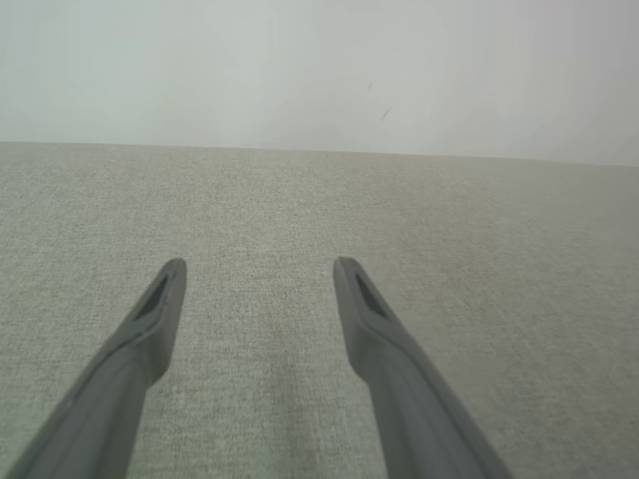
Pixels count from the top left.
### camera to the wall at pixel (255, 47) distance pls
About 47.0 cm from the camera.

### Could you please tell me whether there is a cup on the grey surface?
No, there is no cup on the grey surface.

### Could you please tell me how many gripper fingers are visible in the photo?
Two gripper fingers are visible.

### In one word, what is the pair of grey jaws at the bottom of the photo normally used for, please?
Gripping

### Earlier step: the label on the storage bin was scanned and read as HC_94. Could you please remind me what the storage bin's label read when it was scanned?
The storage bin's label read HC_94.

